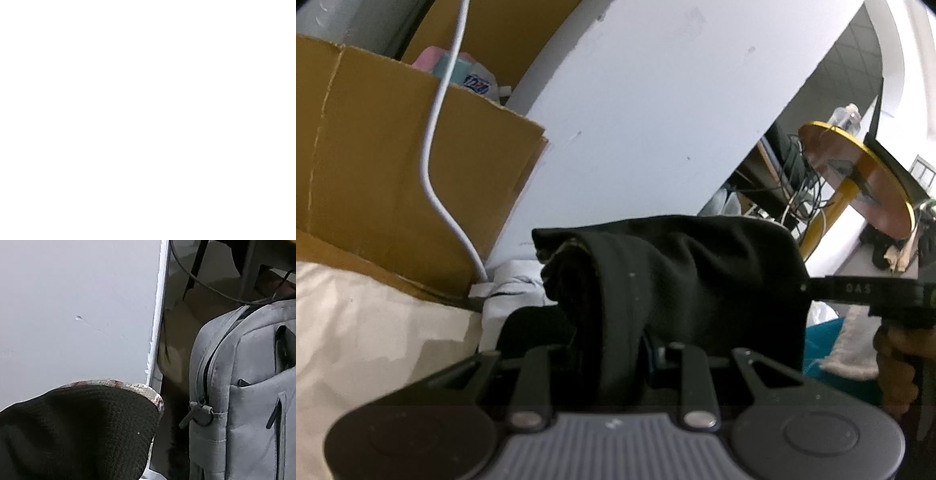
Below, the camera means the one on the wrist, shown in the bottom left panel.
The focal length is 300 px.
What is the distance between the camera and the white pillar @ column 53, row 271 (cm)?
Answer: 24.2 cm
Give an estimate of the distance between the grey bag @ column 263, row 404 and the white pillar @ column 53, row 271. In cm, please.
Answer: 24.3 cm
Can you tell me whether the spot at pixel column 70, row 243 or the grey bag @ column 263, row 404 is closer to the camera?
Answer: the spot at pixel column 70, row 243
